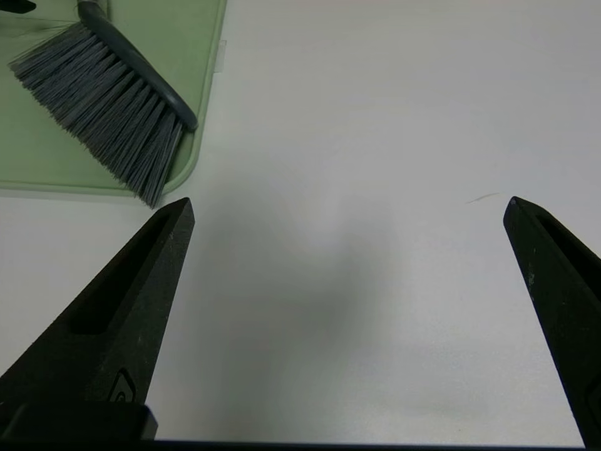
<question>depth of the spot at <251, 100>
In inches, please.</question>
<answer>Around 12.1 in.</answer>
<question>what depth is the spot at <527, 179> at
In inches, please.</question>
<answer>Around 10.9 in.</answer>
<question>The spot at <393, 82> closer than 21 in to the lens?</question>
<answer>Yes.</answer>
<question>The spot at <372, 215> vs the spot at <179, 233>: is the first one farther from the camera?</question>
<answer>Yes.</answer>
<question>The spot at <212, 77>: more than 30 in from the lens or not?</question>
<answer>No.</answer>
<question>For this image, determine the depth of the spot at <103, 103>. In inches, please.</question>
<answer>Around 10.0 in.</answer>
